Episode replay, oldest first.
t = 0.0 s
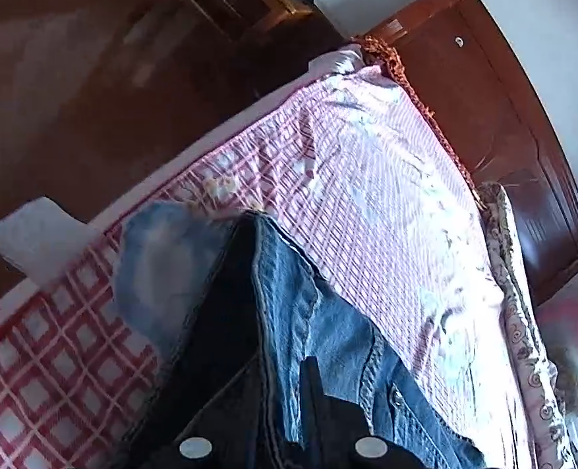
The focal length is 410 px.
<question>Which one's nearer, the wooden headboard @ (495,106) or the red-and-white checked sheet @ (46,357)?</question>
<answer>red-and-white checked sheet</answer>
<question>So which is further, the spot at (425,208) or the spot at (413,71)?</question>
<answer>spot at (413,71)</answer>
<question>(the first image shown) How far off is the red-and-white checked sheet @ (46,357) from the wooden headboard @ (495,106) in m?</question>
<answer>2.04</answer>
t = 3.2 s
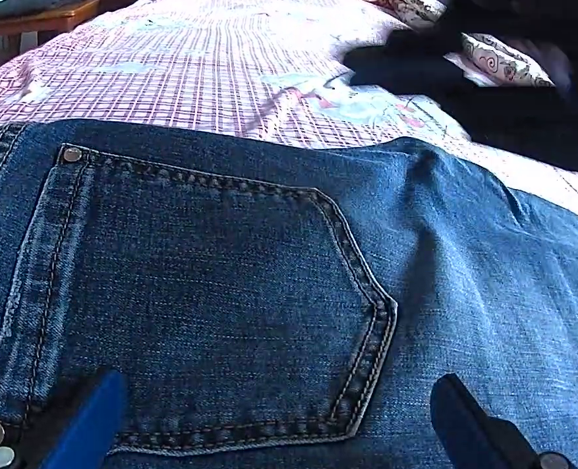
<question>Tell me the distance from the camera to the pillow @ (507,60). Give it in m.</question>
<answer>0.90</answer>
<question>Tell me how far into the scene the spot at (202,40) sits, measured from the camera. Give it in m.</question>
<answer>0.53</answer>
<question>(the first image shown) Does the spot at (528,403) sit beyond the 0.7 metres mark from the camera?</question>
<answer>yep</answer>
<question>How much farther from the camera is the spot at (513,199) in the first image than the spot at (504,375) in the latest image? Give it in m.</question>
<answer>1.75</answer>
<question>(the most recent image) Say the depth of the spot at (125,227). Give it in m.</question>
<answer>0.15</answer>
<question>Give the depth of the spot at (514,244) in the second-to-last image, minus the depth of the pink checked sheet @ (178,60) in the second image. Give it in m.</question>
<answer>1.02</answer>
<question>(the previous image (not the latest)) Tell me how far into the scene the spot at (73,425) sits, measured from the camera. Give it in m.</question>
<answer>0.11</answer>
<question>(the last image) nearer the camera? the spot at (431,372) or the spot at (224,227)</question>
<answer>spot at (431,372)</answer>
